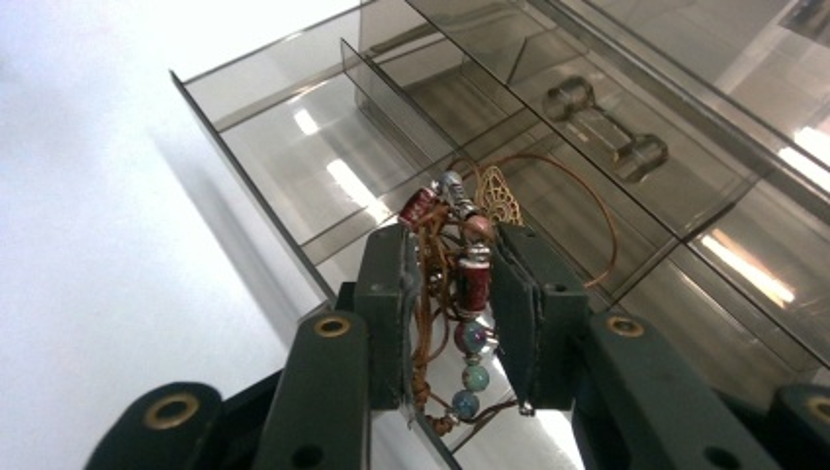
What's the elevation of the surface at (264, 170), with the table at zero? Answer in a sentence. Its height is 0.0 cm.
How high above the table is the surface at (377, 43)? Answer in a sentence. Its height is 4.3 cm.
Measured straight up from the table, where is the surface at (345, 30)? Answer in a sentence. It's 5.4 cm up.
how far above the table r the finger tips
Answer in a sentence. The tips are 6.5 cm up.
